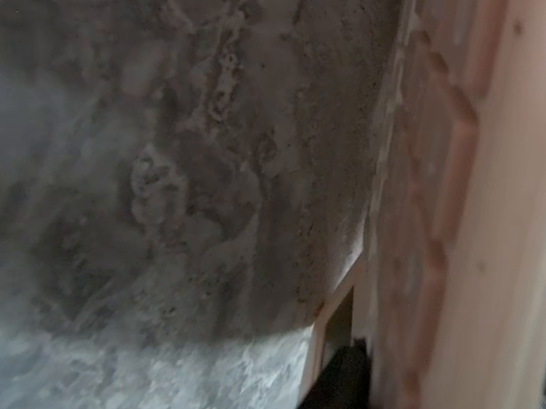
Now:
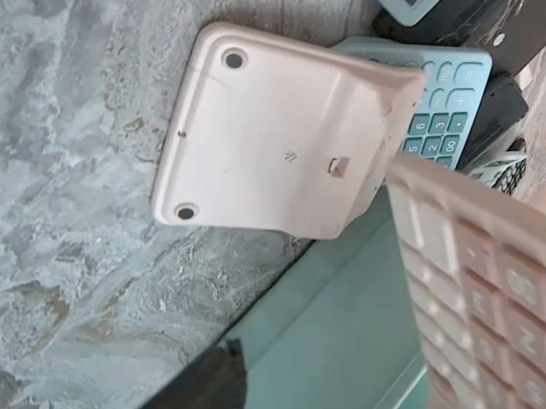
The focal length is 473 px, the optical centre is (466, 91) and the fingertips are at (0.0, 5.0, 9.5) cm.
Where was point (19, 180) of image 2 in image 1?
out of view
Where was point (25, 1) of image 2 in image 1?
[212, 228]
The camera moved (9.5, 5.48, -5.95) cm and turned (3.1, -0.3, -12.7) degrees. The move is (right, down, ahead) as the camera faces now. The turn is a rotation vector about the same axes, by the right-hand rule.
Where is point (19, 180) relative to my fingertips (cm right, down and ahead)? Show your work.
Match in image 1: out of view, so can't triangulate
Depth ≈ 20.3 cm
Right of the camera ≈ -19.2 cm
Down from the camera ≈ 3.6 cm
Offset = (right, down, depth) - fingertips = (-19.2, 3.6, 20.3) - (0.0, 5.0, 9.5) = (-19.2, -1.4, 10.8) cm
Between the fingers? no
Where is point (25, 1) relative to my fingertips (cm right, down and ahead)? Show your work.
Match in image 1: (212, 228)
Lens distortion: small
Corrected for the turn = (212, 228) rotated by (-3.1, 0.3, 12.7) degrees = (185, 195)
Shift in y = 195 - 1 = 194 px
Pixels from centre = 195 - 91 = 104 px
Depth = (focal length * move down - pixels from centre * move ahead) / shift = (473 * 5.48 - 104 * (-5.95)) / 194 = (2592.04 - (-618.8)) / 194 = 3210.84 / 194 = 16.6 cm
Right of the camera = (x - centre x) * depth / focal length = (25 - 466) * 16.6 / 473 = -15.5 cm
Down from the camera = (y - centre y) * depth / focal length = (1 - 91) * 16.6 / 473 = -3.2 cm
Offset = (right, down, depth) - fingertips = (-15.5, -3.2, 16.6) - (0.0, 5.0, 9.5) = (-15.5, -8.2, 7.1) cm
Between the fingers? no
